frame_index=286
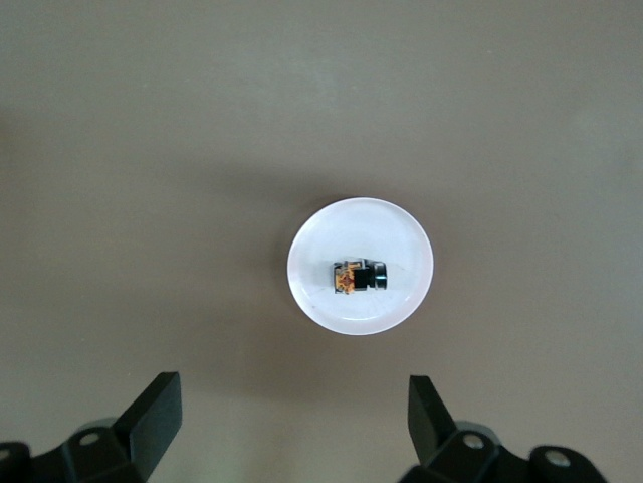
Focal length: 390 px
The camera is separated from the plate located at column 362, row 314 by 0.53 metres.
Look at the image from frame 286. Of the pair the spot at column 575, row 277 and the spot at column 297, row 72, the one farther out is the spot at column 575, row 277.
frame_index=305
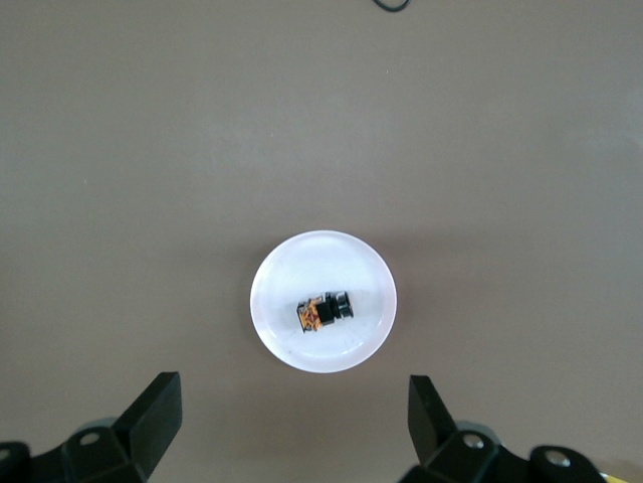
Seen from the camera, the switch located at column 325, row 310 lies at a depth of 0.48 metres.
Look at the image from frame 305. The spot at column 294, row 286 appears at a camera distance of 0.50 metres.
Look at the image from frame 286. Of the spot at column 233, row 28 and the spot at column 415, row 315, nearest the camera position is the spot at column 233, row 28.
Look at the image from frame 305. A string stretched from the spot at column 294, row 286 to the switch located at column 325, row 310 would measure 0.05 metres.
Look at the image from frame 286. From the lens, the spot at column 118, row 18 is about 0.42 metres away.
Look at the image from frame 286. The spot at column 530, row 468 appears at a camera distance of 0.10 metres.
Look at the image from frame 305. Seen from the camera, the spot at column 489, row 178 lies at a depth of 0.49 metres.
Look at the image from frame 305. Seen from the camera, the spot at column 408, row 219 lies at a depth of 0.50 metres.
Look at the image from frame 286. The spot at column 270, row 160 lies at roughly 0.47 metres from the camera.
